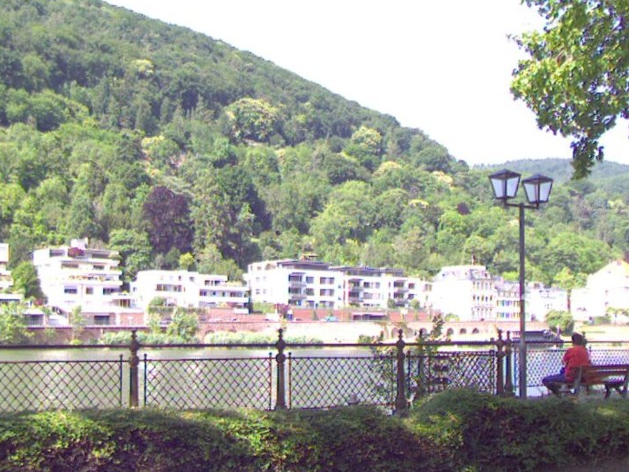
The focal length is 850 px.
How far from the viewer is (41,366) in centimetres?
967

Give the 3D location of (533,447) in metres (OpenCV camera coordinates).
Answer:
(2.14, 2.02, 8.68)

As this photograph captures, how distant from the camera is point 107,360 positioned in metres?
10.2

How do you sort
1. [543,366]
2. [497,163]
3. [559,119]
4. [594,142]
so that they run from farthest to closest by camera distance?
1. [594,142]
2. [559,119]
3. [543,366]
4. [497,163]

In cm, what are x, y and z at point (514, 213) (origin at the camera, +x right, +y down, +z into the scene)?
(318, -33, 1444)

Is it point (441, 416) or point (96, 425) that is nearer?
point (96, 425)

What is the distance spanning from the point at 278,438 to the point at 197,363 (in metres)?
4.72

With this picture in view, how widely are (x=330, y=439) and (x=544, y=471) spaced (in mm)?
2745

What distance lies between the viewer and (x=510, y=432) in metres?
8.45

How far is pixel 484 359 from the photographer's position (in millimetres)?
14804

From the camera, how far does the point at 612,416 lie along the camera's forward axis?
9.32 metres

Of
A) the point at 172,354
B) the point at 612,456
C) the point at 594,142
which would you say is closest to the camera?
the point at 612,456

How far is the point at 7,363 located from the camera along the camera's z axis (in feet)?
30.8

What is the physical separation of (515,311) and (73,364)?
298 inches

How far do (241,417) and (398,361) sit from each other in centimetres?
919

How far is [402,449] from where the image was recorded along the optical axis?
7379 mm

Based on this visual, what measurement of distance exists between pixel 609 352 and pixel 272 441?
49.5 feet

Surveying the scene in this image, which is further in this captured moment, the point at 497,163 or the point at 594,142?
the point at 594,142

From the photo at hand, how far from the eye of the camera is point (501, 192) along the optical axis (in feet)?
47.6

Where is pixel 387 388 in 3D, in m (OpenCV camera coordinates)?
(1.28, 2.65, 15.53)

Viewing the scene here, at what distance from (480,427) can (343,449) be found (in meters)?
1.96

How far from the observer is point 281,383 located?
38.6 ft

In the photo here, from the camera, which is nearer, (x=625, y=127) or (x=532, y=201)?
(x=532, y=201)
